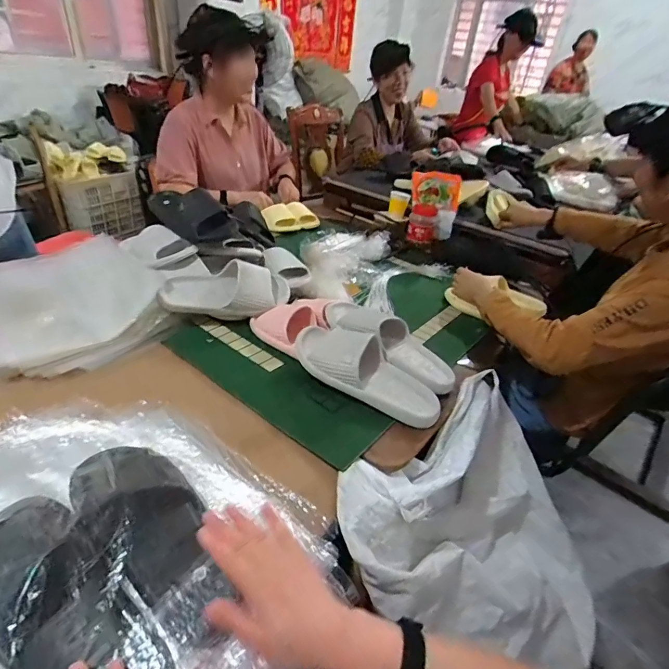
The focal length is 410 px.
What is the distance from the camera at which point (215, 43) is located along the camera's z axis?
4.592 ft

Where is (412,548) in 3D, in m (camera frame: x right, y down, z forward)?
(0.109, 0.299, 0.570)

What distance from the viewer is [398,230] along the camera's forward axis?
1.614m

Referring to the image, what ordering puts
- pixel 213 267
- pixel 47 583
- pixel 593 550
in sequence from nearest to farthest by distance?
pixel 47 583 < pixel 213 267 < pixel 593 550

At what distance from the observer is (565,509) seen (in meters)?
1.576

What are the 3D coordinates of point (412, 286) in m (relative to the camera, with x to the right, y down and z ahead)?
(0.247, -0.152, 1.285)

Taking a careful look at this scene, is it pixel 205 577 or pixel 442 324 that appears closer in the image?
pixel 205 577

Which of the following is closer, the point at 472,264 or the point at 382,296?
the point at 382,296

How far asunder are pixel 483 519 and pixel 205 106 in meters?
1.587

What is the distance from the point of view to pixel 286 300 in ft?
3.087

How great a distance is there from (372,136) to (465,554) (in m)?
2.161

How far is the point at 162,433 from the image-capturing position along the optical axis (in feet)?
1.993

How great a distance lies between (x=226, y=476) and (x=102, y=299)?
0.524m

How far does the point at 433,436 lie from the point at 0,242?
116.9cm

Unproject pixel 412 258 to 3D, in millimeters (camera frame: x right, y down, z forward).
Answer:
(293, -284, 1528)

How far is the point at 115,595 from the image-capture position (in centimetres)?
40.6

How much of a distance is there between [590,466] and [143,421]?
6.108 feet

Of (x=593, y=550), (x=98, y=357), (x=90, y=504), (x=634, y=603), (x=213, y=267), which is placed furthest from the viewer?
(x=593, y=550)

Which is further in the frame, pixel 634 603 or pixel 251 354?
pixel 634 603

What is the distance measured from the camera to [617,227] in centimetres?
130.3

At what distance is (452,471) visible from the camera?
0.655 m

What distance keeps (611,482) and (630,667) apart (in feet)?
2.533

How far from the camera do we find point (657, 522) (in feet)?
5.193
